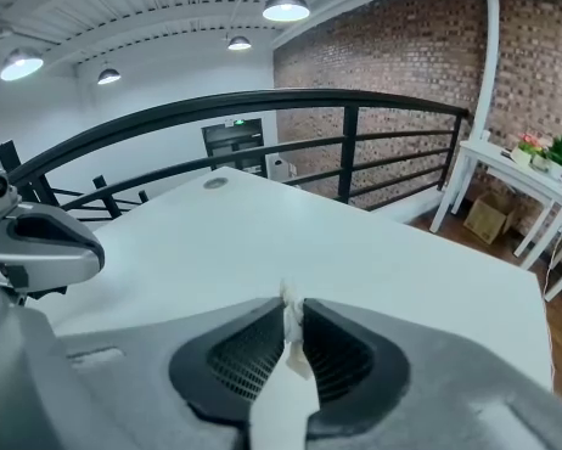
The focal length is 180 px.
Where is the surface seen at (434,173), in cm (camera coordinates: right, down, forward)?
(180.4, -58.9, 170.1)

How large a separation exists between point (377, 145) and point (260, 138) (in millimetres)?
4608

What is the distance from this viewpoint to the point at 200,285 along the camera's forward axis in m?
0.234

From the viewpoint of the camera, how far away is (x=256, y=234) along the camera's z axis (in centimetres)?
30.6

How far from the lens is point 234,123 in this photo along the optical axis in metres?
5.468

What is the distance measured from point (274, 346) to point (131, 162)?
21.243ft

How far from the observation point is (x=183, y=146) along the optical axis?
198.16 inches

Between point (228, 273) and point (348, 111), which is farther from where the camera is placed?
point (348, 111)

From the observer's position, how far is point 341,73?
2521 mm

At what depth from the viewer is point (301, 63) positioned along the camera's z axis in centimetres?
342.6

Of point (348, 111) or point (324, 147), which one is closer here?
point (348, 111)

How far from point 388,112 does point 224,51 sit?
4.990m

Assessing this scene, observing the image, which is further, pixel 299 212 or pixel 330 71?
pixel 330 71

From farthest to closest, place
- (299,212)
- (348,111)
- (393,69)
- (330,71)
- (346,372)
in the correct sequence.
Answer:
(330,71) → (393,69) → (348,111) → (299,212) → (346,372)

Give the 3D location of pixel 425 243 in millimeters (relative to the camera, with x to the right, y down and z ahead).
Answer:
(229, 34, 246)

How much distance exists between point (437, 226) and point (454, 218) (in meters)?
0.421

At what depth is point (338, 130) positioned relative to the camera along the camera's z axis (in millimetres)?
3179

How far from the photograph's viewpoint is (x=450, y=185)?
1.009 metres

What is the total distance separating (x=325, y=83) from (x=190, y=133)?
4.114 meters

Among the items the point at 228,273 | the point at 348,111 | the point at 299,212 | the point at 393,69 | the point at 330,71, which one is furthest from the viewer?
the point at 330,71

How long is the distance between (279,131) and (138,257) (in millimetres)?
6511

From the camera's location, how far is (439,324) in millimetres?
153

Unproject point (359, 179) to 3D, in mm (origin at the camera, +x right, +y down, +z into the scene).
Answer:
(1426, -823, 3106)
